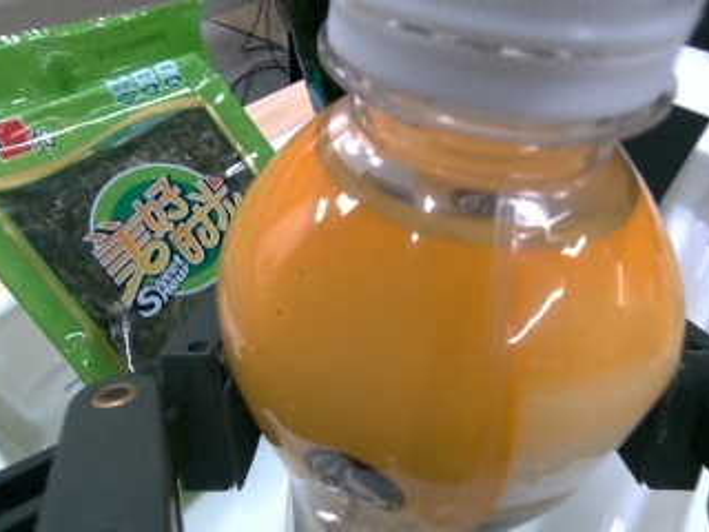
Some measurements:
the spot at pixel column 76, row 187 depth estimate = 0.165 meters.
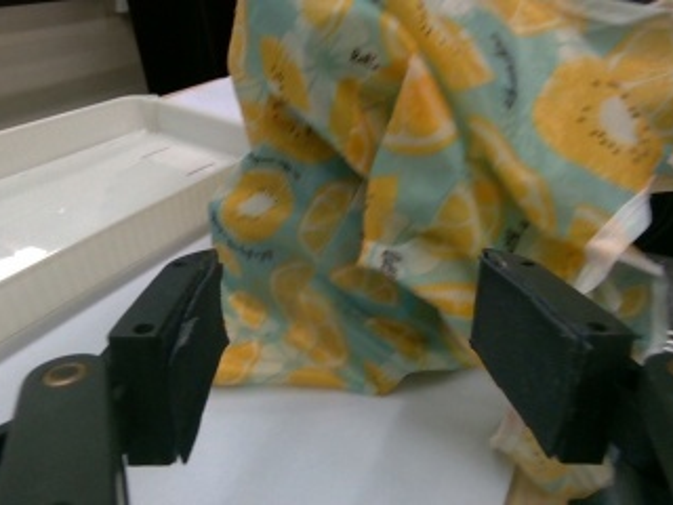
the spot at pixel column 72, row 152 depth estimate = 0.426 meters.
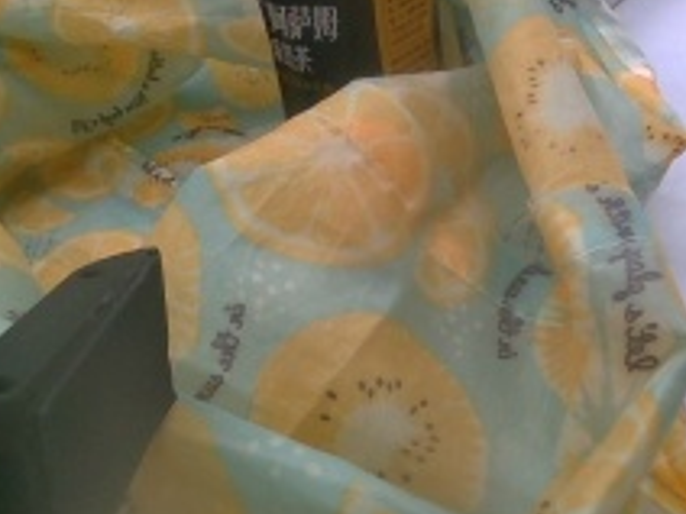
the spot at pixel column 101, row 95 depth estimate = 0.250 meters.
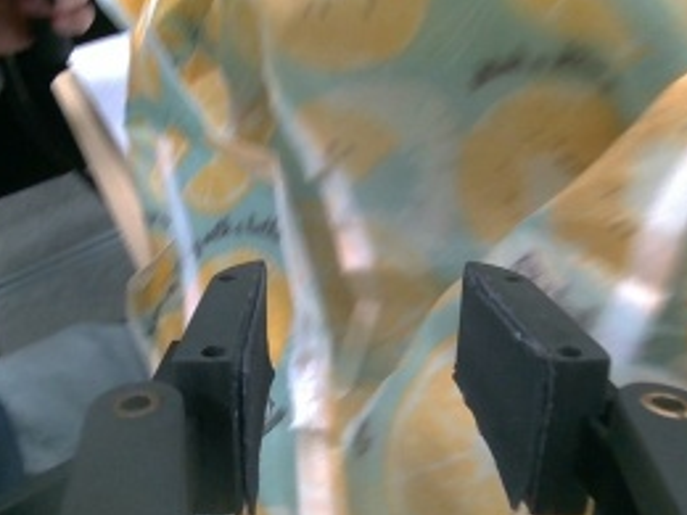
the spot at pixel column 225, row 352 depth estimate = 0.077 meters.
